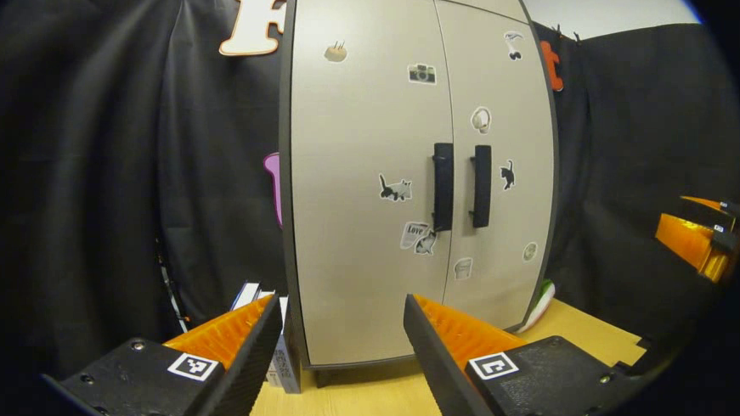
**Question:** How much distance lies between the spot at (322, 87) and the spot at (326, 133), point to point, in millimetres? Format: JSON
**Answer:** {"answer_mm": 77}

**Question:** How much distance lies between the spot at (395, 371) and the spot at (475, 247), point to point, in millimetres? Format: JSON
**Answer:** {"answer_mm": 429}

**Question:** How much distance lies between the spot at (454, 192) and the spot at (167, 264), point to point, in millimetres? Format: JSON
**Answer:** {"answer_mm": 772}

